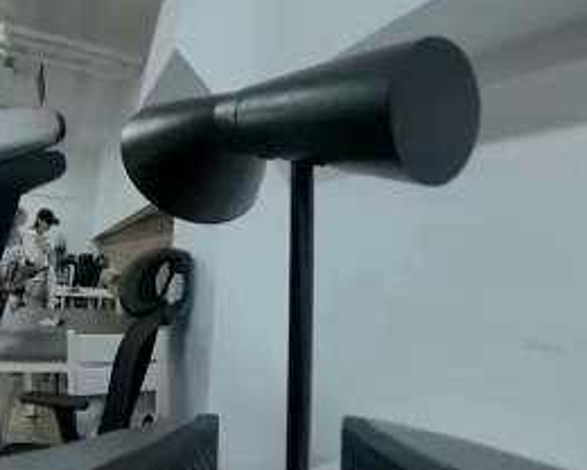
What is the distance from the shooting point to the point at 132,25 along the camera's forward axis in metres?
2.453

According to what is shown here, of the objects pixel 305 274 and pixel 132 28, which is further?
pixel 132 28

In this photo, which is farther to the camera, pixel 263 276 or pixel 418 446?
pixel 263 276

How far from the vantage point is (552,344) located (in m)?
0.380

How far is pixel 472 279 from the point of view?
0.482 meters

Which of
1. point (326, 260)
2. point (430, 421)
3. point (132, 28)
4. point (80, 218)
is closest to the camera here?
point (430, 421)

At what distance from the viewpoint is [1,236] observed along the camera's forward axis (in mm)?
203

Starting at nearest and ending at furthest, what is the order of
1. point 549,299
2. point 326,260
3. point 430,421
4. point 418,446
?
point 418,446
point 549,299
point 430,421
point 326,260

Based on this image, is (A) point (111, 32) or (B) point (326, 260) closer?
(B) point (326, 260)

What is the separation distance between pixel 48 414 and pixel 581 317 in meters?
2.643

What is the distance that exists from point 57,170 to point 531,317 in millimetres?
555

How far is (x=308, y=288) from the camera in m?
0.153

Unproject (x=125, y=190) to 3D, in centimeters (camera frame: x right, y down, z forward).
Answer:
(-122.5, -33.0, 231.6)

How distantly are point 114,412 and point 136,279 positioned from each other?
275 millimetres

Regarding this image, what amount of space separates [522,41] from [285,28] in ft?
1.449

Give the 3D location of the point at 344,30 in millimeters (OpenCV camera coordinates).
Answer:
(85, -329, 506)

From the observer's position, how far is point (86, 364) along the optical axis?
1.000 metres

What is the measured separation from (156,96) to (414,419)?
99.2cm

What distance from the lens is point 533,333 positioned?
0.402 metres

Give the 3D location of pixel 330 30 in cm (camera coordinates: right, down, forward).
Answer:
(6.6, -34.5, 53.0)

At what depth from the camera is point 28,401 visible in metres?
0.850

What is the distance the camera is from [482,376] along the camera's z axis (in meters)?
0.445

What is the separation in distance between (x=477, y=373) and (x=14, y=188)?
583 mm
